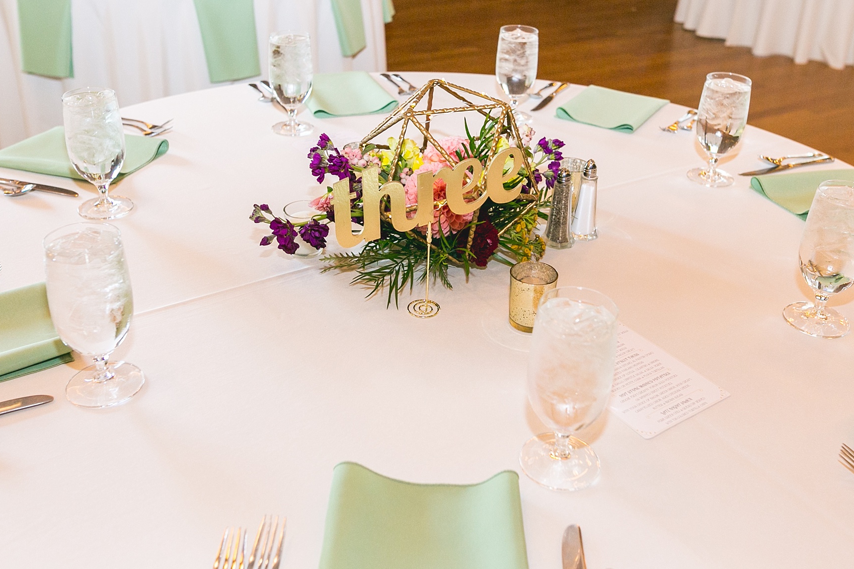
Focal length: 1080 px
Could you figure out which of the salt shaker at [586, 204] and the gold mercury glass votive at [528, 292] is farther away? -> The salt shaker is farther.
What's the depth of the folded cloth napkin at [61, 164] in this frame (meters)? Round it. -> The folded cloth napkin at [61, 164] sits about 1.34 m away.
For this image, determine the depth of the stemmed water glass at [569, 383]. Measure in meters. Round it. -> I'd estimate 0.85 m.
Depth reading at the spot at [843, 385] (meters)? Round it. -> The spot at [843, 385] sits about 1.01 m away.
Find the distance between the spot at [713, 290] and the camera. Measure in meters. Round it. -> Its depth is about 1.15 m.
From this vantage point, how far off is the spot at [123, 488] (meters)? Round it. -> 0.88 m or so.
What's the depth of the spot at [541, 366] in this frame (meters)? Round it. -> I'd estimate 0.86 m.
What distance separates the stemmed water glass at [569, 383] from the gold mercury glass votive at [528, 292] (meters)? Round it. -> roughly 0.22 m
